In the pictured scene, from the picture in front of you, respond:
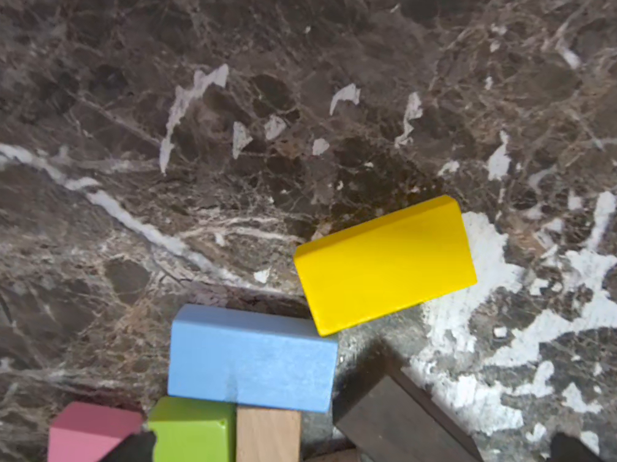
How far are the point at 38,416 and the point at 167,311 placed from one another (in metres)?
0.070

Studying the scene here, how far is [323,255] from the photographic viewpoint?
14.4 cm

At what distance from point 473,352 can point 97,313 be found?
151mm

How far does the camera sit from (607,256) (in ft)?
0.500

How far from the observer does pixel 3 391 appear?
18.0 centimetres

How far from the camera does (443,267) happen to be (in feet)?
0.467

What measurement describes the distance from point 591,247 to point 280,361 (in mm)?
128

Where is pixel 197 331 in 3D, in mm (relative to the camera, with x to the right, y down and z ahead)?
(-39, 34, 153)

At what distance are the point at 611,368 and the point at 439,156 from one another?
0.115 meters

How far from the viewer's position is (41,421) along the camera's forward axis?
0.183 m

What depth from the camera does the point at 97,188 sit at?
0.159 m

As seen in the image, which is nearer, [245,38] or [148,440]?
[148,440]

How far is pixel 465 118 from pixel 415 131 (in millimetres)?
19

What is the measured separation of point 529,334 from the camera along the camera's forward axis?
16.2cm

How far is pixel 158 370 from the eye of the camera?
0.174 meters

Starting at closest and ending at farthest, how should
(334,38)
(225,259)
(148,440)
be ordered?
(148,440) → (334,38) → (225,259)

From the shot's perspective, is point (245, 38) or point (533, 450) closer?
point (245, 38)

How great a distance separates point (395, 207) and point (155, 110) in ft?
0.302

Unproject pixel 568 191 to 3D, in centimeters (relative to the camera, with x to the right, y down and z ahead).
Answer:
(10.0, -1.4, 14.8)

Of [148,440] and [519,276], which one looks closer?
[148,440]

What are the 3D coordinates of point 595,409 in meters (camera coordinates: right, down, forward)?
(0.126, 0.073, 0.168)

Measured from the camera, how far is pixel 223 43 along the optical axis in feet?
0.475

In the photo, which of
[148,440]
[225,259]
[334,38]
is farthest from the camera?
[225,259]
